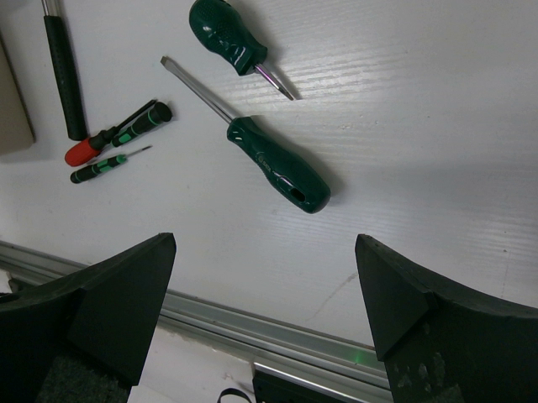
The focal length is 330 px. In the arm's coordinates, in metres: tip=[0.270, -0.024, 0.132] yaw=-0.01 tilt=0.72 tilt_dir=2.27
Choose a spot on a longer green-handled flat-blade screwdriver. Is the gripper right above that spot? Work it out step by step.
Longer green-handled flat-blade screwdriver: pixel (288, 172)
Where the gripper would land: (349, 178)
Error right in the image ≈ -0.037 m
Error up in the image ≈ 0.006 m
Image right, in the arm's axes = (cos(yaw), sin(yaw)) = (cos(-0.01), sin(-0.01)) = (1.000, -0.010)
Image up, in the arm's axes = (-sin(yaw), cos(yaw)) = (0.010, 1.000)
Move = error right · image right + error up · image up = -0.037 · (1.000, -0.010) + 0.006 · (0.010, 1.000) = (-0.037, 0.006) m
Target = tip + move = (0.270, -0.024) + (-0.037, 0.006) = (0.233, -0.018) m
Length of the move = √((-0.037)² + 0.006²) = 0.037 m
Lined up (within 0.02 m)? 0.037 ≥ 0.02, so no
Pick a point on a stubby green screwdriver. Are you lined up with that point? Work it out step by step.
Stubby green screwdriver: pixel (217, 25)
Where the gripper would land: (349, 178)
Error right in the image ≈ -0.093 m
Error up in the image ≈ 0.105 m
Image right, in the arm's axes = (cos(yaw), sin(yaw)) = (cos(-0.01), sin(-0.01)) = (1.000, -0.010)
Image up, in the arm's axes = (-sin(yaw), cos(yaw)) = (0.010, 1.000)
Move = error right · image right + error up · image up = -0.093 · (1.000, -0.010) + 0.105 · (0.010, 1.000) = (-0.092, 0.106) m
Target = tip + move = (0.270, -0.024) + (-0.092, 0.106) = (0.178, 0.082) m
Length of the move = √((-0.092)² + 0.106²) = 0.140 m
Lined up (within 0.02 m)? 0.140 ≥ 0.02, so no
